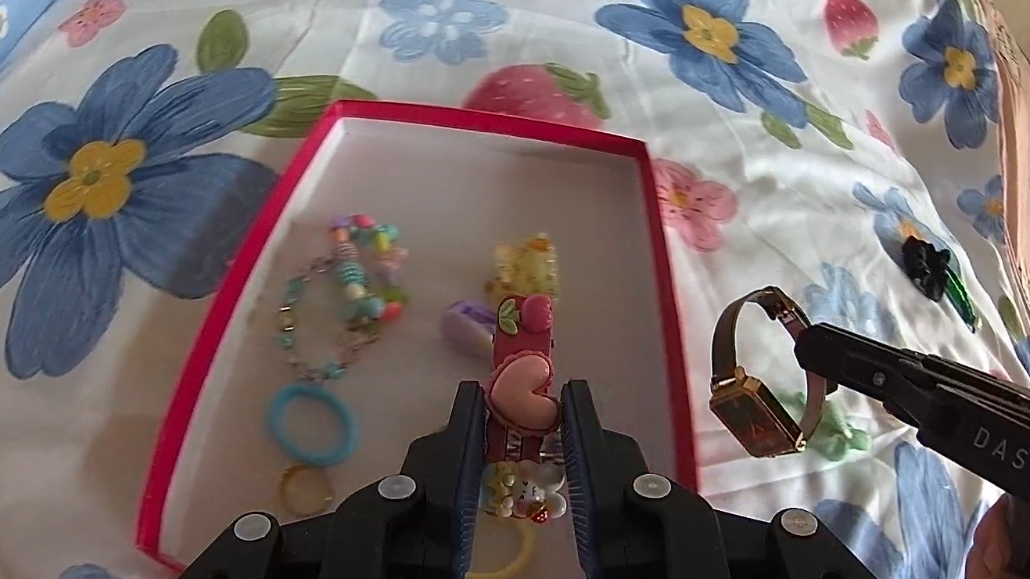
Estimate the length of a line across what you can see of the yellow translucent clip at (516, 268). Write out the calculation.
Actual span ≈ 3.1 cm
Edge pixels: (494, 272), (556, 263)
Span in pixels = sqrt((556 - 494)^2 + (272 - 263)^2) = 63 px
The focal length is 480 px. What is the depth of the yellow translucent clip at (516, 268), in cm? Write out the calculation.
Distance = focal length * actual span / span in pixels = 480 * 3.1 / 63 = 23.6 cm
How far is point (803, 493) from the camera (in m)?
0.197
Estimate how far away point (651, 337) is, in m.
0.236
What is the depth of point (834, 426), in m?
0.202
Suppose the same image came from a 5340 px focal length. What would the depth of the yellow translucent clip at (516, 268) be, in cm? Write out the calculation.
Distance = focal length * actual span / span in pixels = 5340 * 3.1 / 63 = 262.8 cm
